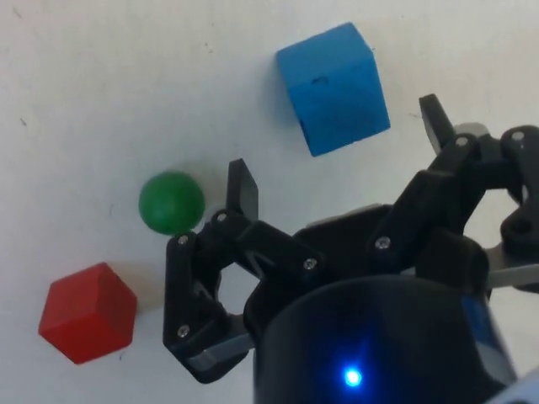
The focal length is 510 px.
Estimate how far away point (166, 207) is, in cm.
33.2
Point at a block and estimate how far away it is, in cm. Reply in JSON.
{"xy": [328, 71], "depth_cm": 26.5}
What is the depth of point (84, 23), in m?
0.29
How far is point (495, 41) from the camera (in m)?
0.33
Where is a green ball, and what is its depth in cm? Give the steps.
Pixel: (171, 201)
Opposite edges: (139, 203), (204, 203)
Size in the image = 204 - 139 = 65 px
Real size ≈ 4.2 cm
Depth = focal length * real size / size in the image = 510 * 4.2 / 65 = 33.0 cm
